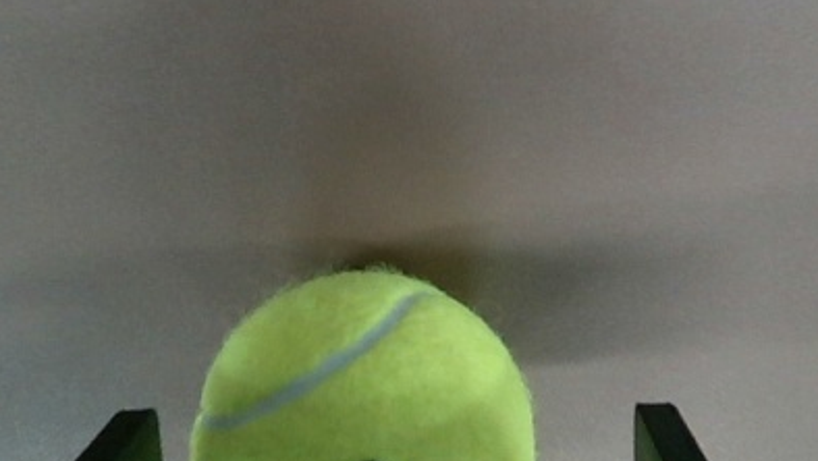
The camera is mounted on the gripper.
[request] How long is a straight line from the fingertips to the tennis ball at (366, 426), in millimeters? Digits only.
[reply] 34
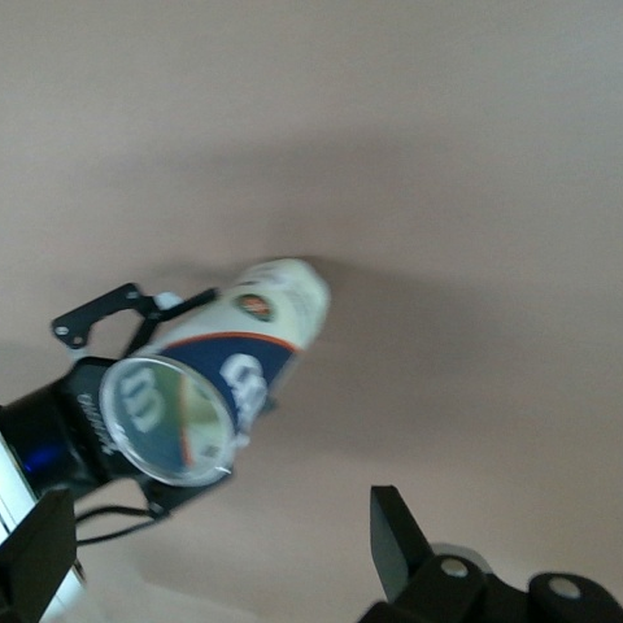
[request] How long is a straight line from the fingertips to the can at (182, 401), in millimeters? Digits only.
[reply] 114
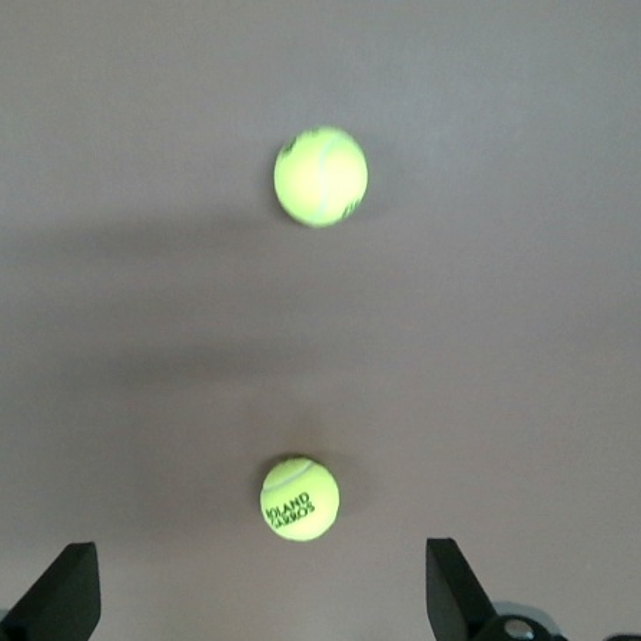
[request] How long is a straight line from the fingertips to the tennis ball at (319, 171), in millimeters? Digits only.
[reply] 279
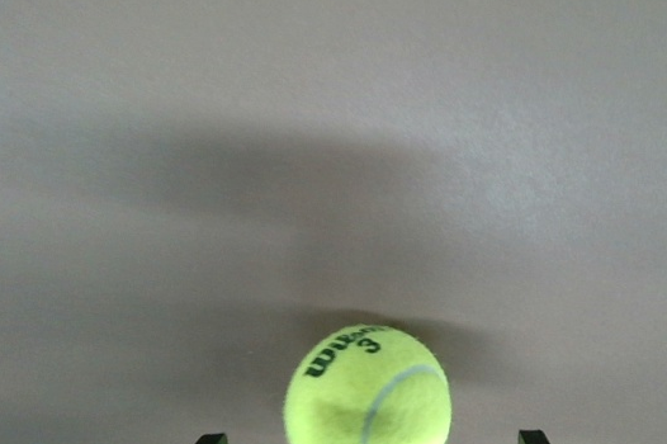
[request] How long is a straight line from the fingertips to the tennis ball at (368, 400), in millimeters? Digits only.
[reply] 16
